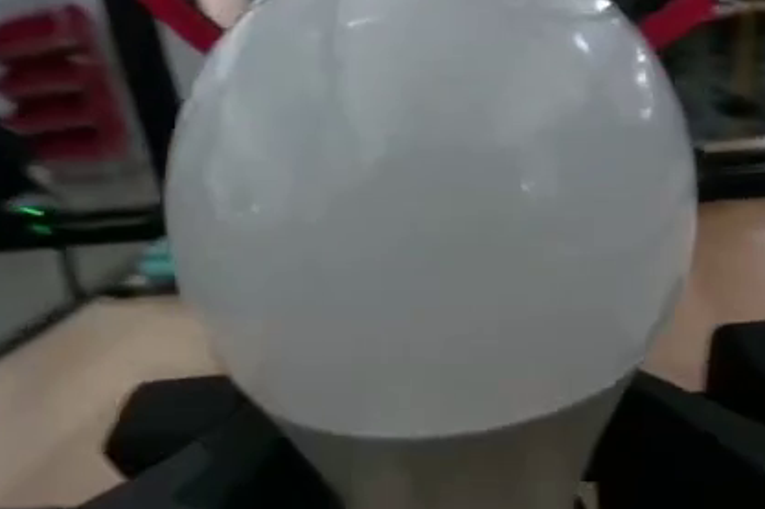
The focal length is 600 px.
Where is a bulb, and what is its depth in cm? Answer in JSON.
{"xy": [433, 192], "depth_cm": 5.6}
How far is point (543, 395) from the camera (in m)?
0.061
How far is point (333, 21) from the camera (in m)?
0.060
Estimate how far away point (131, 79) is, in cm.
51.6
